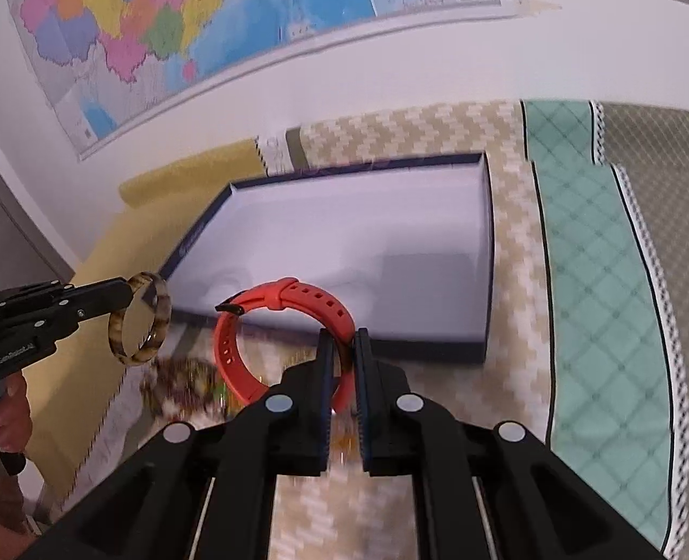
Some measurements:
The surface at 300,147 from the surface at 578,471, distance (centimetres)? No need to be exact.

43 centimetres

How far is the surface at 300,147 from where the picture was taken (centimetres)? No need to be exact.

40 centimetres

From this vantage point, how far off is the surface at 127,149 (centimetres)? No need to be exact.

54 centimetres

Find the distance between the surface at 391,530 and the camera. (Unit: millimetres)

134 millimetres

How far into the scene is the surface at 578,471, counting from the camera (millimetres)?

116 millimetres

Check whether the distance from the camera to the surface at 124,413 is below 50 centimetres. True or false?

True

